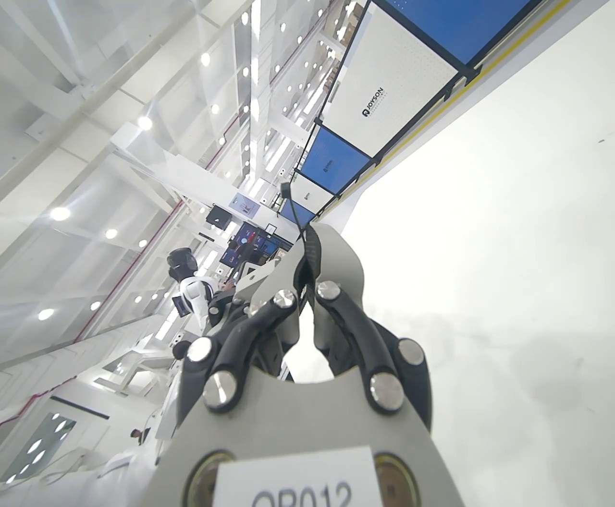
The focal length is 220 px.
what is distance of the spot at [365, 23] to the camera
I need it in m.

Depth: 1.62 m.

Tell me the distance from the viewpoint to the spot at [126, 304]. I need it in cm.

Approximately 480 cm.

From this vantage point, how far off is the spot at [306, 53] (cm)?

It's 531 cm away.

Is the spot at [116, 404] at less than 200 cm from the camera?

no

